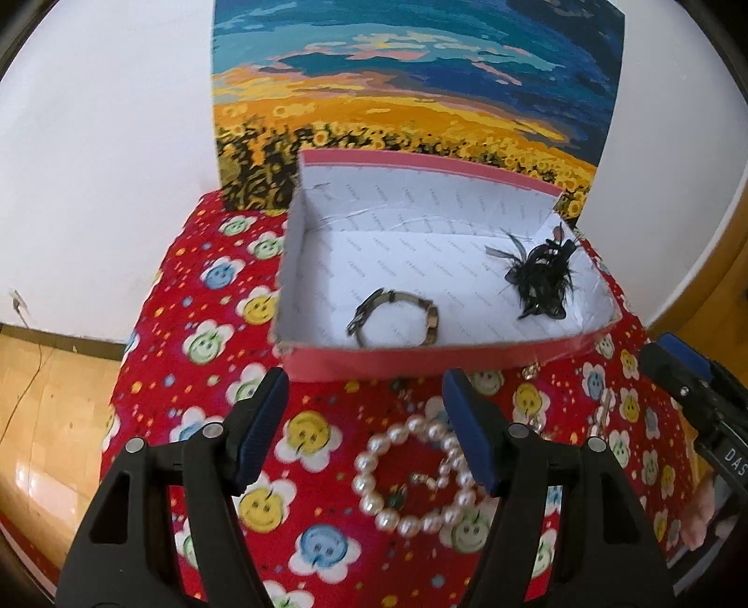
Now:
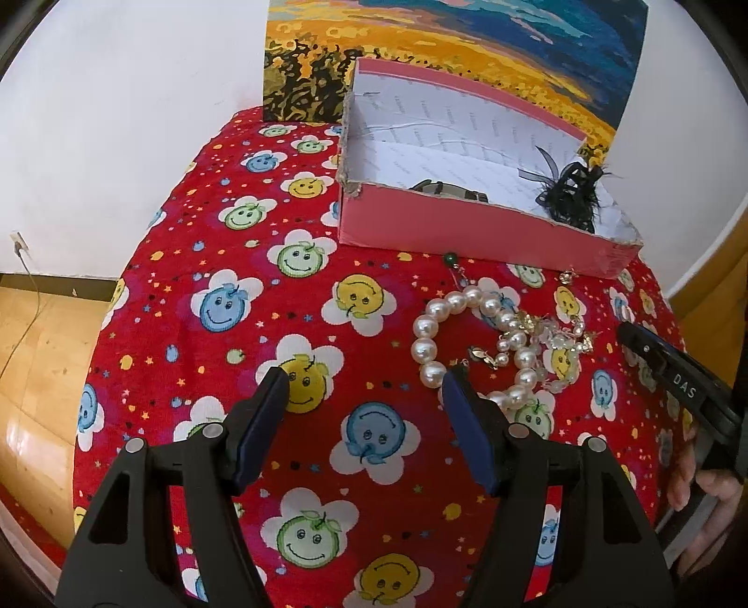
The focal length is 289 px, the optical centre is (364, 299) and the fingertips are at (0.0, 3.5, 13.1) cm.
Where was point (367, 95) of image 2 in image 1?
[318, 187]
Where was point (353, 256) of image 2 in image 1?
[302, 393]
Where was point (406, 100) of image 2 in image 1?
[359, 187]
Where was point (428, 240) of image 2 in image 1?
[371, 374]
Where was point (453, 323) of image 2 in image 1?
[396, 451]
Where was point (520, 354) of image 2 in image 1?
[461, 476]
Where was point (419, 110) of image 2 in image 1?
[374, 195]
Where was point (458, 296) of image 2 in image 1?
[399, 429]
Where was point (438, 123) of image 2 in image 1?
[396, 205]
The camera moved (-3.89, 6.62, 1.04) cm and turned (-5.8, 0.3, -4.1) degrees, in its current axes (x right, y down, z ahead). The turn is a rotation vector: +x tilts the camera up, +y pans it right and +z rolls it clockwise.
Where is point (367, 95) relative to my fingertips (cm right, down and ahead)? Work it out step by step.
Same point in image 1: (318, 187)
Lens distortion: too large to triangulate
Estimated depth ~ 23.0 cm
Right of the camera ~ 0.3 cm
Down from the camera ~ -19.8 cm
From the fingertips = (right, down, depth) - fingertips = (0.3, -19.8, 23.0) - (0.0, 3.5, 13.1) = (0.3, -23.3, 9.9) cm
If I closed now, would that point be between the fingertips? no
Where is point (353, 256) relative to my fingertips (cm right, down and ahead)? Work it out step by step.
Same point in image 1: (302, 393)
Lens distortion: small
With the camera's turn undone = (302, 393) rotated by (5.8, -0.3, 4.1) degrees = (297, 357)
Shift in y = 357 - 256 = 101 px
Pixels from centre = 357 - 299 = 58 px
Depth = (focal length * move down - pixels from centre * move ahead) / shift = (289 * 6.62 - 58 * 1.04) / 101 = (1913.18 - 60.32) / 101 = 1852.86 / 101 = 18.3 cm
Right of the camera = (x - centre x) * depth / focal length = (353 - 364) * 18.3 / 289 = -0.7 cm
Down from the camera = (y - centre y) * depth / focal length = (256 - 299) * 18.3 / 289 = -2.7 cm
From the fingertips = (right, down, depth) - fingertips = (-0.7, -2.7, 18.3) - (0.0, 3.5, 13.1) = (-0.7, -6.2, 5.2) cm
If I closed now, would that point be between the fingertips? no
